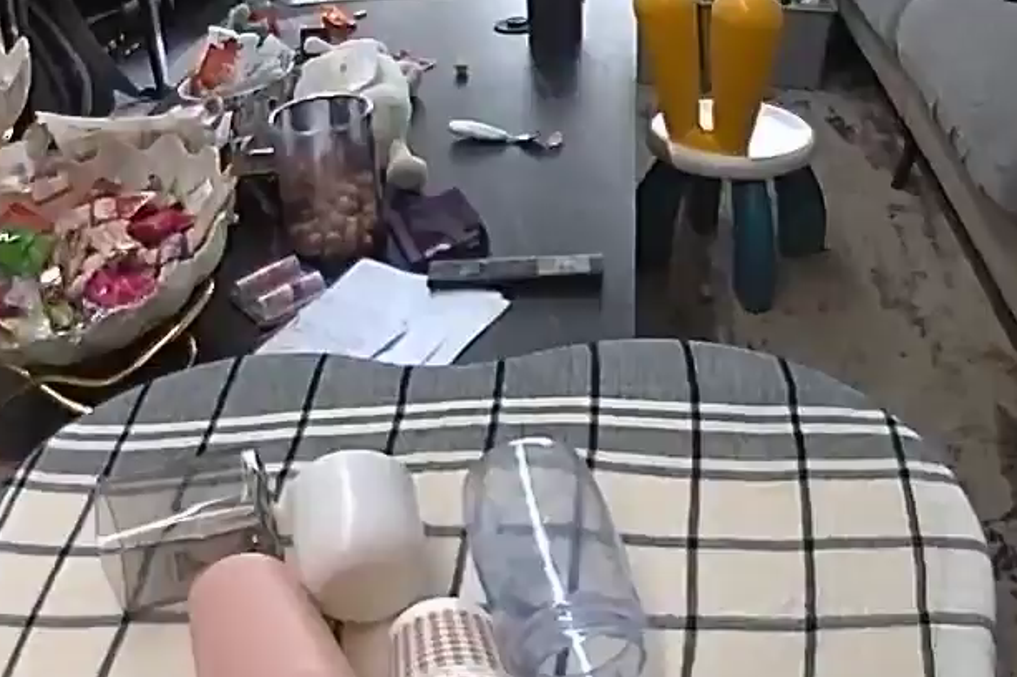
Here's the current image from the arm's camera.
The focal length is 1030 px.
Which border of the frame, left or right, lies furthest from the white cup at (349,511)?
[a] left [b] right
b

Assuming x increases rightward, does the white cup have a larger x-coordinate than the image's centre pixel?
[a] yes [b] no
b

